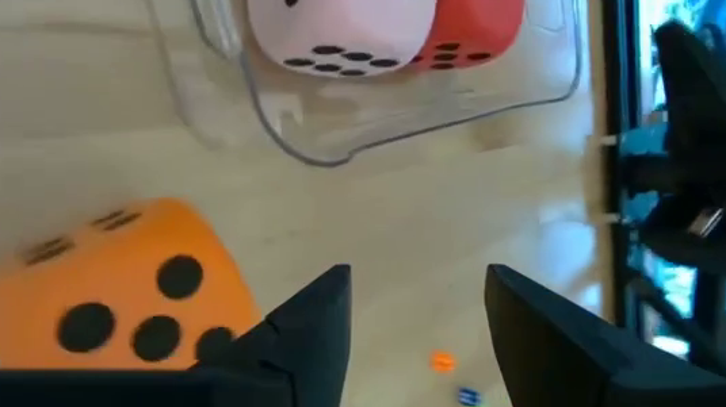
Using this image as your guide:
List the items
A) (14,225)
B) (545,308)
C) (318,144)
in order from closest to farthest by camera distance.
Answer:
(545,308) → (14,225) → (318,144)

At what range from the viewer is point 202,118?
0.862 ft

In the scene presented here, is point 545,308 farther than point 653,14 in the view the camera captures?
No

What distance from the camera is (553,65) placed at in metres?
0.519

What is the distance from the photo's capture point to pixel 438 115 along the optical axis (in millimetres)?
397

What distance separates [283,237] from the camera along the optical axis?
0.302 metres

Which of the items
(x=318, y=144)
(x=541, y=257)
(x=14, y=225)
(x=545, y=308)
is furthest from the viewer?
(x=541, y=257)

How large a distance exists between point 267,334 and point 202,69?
0.231 meters

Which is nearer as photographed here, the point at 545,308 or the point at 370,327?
the point at 545,308

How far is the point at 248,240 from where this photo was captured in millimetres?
286

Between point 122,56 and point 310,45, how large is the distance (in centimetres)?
9.9

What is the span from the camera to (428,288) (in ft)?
1.316

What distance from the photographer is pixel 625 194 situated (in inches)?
24.04

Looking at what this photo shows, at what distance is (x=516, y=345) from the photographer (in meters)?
0.086

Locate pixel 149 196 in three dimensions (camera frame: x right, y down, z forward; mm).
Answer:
(-119, -4, 246)

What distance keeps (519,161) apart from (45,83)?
42.7 centimetres

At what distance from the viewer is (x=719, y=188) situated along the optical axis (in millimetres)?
252

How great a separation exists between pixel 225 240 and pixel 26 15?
0.149m

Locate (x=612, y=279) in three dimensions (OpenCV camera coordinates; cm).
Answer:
(39.4, 12.0, 67.6)

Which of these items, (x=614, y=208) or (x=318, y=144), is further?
(x=614, y=208)

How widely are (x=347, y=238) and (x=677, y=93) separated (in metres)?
0.234

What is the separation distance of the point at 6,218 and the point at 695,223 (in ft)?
1.206

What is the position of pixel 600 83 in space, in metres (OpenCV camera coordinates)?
(0.336, -0.170, 0.607)
